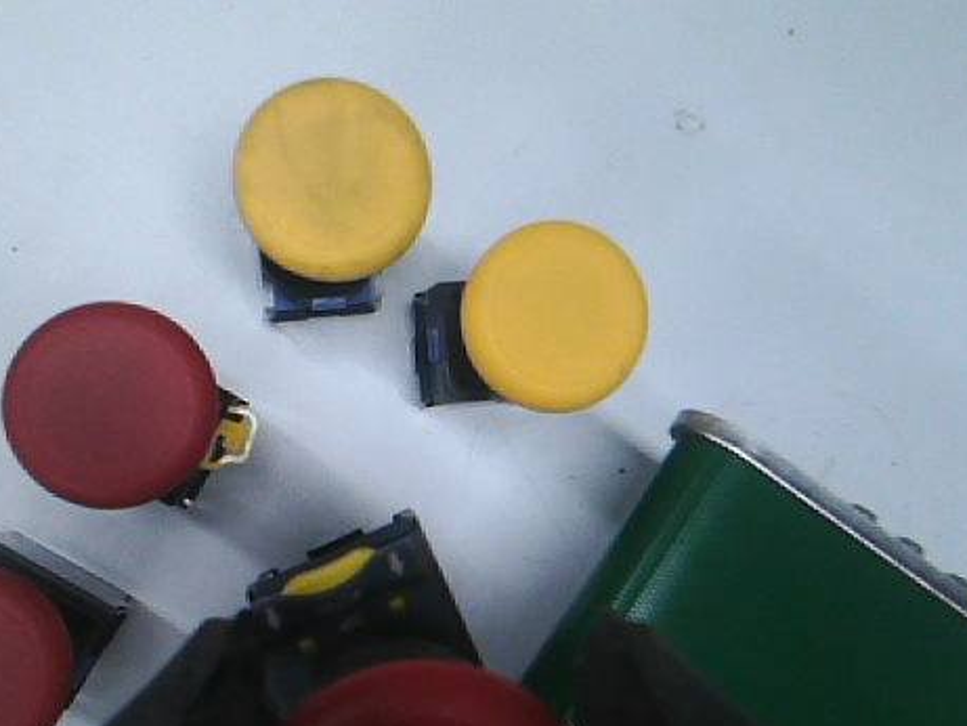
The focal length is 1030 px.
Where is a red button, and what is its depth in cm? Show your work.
Position in the image: (112, 397)
Edge pixels: (36, 331), (184, 479)
Size in pixels = √((184 - 36)² + (479 - 331)²) = 209 px
True size ≈ 3.8 cm
Distance = focal length · true size / size in pixels = 1030 · 3.8 / 209 = 18.7 cm
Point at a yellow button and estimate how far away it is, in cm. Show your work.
Position in the image: (330, 156)
Edge pixels: (332, 78), (332, 280)
Size in pixels = 280 - 78 = 202 px
True size ≈ 3.8 cm
Distance = focal length · true size / size in pixels = 1030 · 3.8 / 202 = 19.4 cm
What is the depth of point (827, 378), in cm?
29.6
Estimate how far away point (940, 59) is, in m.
0.301
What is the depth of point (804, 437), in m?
0.295
